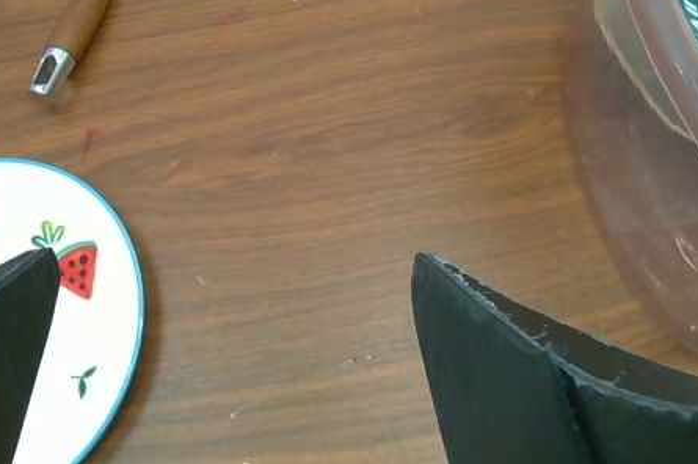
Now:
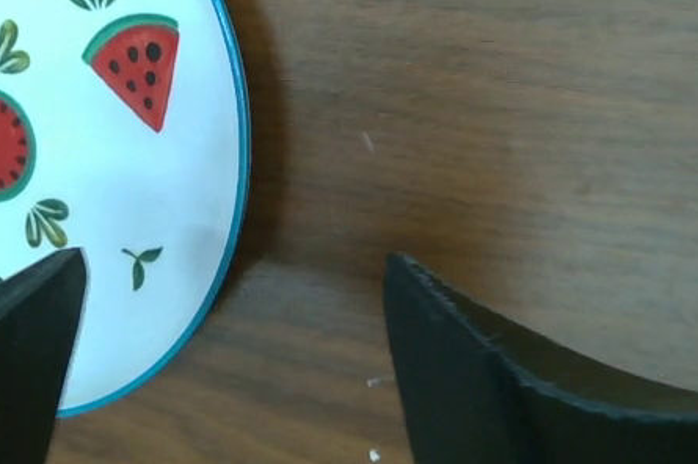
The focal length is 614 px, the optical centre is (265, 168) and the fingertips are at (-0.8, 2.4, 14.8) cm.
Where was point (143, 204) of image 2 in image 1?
[79, 342]
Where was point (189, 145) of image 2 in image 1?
[107, 300]
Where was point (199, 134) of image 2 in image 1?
[113, 292]
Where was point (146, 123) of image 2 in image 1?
[81, 296]
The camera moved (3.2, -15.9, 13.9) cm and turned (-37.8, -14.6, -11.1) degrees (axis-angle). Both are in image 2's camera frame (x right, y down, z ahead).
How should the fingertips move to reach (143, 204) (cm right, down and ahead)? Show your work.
Match in image 1: (79, 342)
Lens distortion: small
Corrected for the turn = (79, 342) rotated by (37.8, 14.6, 11.1) degrees = (252, -103)
Shift in y = -103 - 204 = -307 px
Pixels from centre = -103 - 168 = -271 px
Depth = (focal length × move down - pixels from centre × move ahead) / shift = (614 × (-15.9) - (-271) × 13.9) / (-307) = (-9762.6 - (-3766.9)) / (-307) = -5995.7 / (-307) = 19.5 cm
Right of the camera = (x - centre x) × depth / focal length = (143 - 265) × 19.5 / 614 = -3.9 cm
Down from the camera = (y - centre y) × depth / focal length = (204 - 168) × 19.5 / 614 = 1.1 cm
From the fingertips = (right, down, depth) - fingertips = (-3.9, 1.1, 19.5) - (-0.8, 2.4, 14.8) = (-3.1, -1.3, 4.7) cm
Between the fingers? no
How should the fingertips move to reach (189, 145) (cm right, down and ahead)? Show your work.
Match in image 1: (107, 300)
Lens distortion: small
Corrected for the turn = (107, 300) rotated by (37.8, 14.6, 11.1) degrees = (283, -145)
Shift in y = -145 - 145 = -290 px
Pixels from centre = -145 - 168 = -313 px
Depth = (focal length × move down - pixels from centre × move ahead) / shift = (614 × (-15.9) - (-313) × 13.9) / (-290) = (-9762.6 - (-4350.7)) / (-290) = -5411.9 / (-290) = 18.7 cm
Right of the camera = (x - centre x) × depth / focal length = (189 - 265) × 18.7 / 614 = -2.3 cm
Down from the camera = (y - centre y) × depth / focal length = (145 - 168) × 18.7 / 614 = -0.7 cm
From the fingertips = (right, down, depth) - fingertips = (-2.3, -0.7, 18.7) - (-0.8, 2.4, 14.8) = (-1.5, -3.1, 3.9) cm
Between the fingers? no
